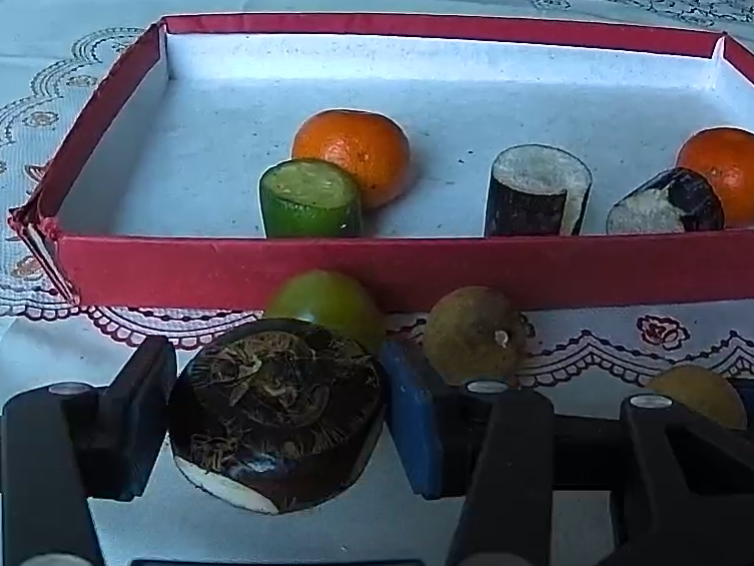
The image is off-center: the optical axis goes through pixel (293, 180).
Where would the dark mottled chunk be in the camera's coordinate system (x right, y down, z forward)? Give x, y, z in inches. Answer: [0.0, 1.7, 5.1]
